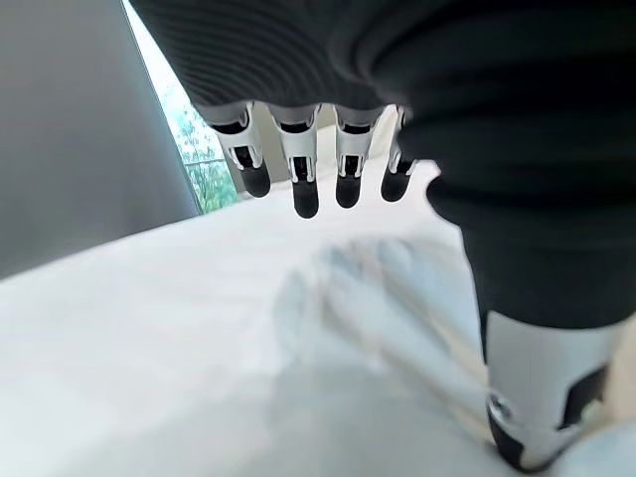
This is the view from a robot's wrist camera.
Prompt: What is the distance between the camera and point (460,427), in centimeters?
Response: 12.7

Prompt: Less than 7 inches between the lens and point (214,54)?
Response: yes

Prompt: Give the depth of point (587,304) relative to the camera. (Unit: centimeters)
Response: 6.1

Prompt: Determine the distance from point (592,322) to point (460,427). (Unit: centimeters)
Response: 8.6

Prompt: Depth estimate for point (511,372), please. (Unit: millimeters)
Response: 78

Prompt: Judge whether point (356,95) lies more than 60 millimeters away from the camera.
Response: yes

